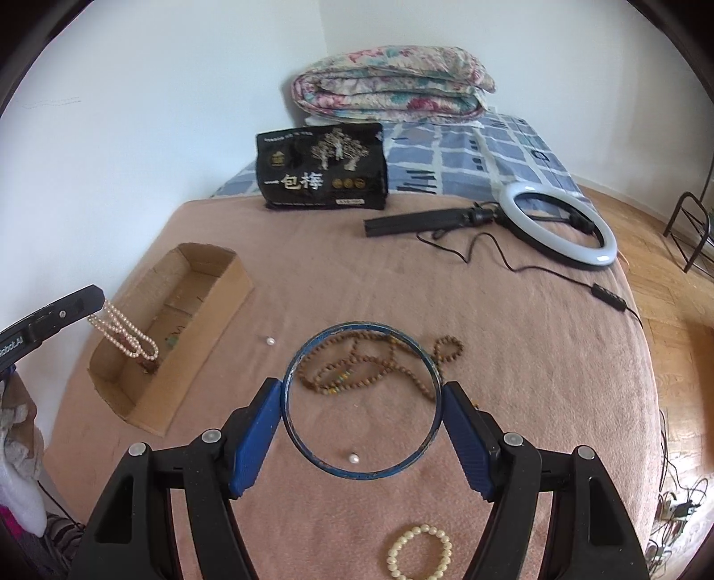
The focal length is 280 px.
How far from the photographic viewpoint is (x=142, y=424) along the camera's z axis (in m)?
0.210

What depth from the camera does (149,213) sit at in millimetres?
484

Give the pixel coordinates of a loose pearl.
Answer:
(352,457)

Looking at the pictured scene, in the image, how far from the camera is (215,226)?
1.609ft

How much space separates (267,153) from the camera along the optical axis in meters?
0.418

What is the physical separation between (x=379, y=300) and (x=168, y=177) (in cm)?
61.9

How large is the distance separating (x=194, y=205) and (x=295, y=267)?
407 mm

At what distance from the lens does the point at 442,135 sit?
0.726 meters

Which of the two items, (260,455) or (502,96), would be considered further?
(502,96)

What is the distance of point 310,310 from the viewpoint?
334mm

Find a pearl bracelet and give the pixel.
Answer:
(419, 554)

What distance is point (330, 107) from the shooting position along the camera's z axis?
2.719 feet

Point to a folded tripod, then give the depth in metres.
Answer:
(424,221), 0.389 metres

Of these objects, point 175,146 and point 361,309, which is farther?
point 175,146

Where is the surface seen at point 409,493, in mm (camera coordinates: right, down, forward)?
(44, 160, 197)

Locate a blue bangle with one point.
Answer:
(357, 325)

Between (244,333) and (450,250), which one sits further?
(450,250)

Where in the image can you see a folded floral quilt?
(392, 87)

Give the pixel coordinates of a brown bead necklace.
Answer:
[379, 362]

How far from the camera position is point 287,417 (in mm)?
110

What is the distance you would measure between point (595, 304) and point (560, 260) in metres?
0.088

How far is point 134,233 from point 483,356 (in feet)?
2.336

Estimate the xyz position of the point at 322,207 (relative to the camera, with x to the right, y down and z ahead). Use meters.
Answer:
(-0.065, -0.183, 0.463)
